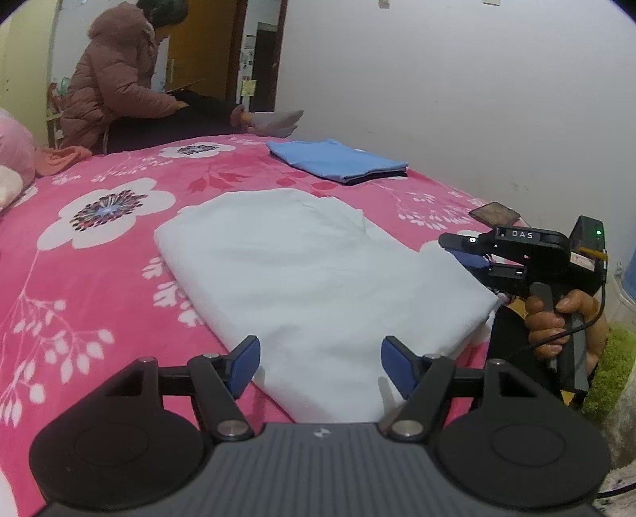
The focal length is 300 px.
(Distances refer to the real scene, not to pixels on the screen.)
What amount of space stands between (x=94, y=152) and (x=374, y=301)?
3.350 feet

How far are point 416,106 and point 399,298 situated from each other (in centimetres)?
141.9

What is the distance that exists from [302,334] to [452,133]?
140.5 cm

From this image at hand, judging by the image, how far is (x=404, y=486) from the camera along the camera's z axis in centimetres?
4.2

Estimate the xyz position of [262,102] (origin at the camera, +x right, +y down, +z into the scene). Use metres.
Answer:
(-0.562, -1.670, 2.519)

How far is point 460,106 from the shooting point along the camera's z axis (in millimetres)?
1129

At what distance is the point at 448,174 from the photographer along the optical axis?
1312mm

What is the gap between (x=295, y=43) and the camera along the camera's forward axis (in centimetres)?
158.8

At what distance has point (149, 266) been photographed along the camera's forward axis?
269 millimetres

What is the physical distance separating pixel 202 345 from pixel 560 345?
0.321 metres

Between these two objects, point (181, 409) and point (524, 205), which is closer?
point (181, 409)

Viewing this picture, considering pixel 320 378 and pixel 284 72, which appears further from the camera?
pixel 284 72

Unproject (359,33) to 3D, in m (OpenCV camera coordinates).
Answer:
(0.222, -1.378, 1.279)

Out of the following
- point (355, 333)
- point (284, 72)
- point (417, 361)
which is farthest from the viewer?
point (284, 72)

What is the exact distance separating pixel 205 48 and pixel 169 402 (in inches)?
106.03

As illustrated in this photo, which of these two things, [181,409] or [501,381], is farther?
[181,409]

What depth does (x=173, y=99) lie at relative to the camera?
0.830 m

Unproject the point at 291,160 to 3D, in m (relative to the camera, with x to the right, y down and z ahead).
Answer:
(-0.069, -0.265, 0.660)

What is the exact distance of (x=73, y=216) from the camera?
35.9 cm

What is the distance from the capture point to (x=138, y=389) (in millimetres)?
75

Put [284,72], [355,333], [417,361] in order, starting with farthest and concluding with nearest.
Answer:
[284,72], [355,333], [417,361]

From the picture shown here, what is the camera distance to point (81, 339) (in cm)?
17.5

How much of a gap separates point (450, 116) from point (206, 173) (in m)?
1.197
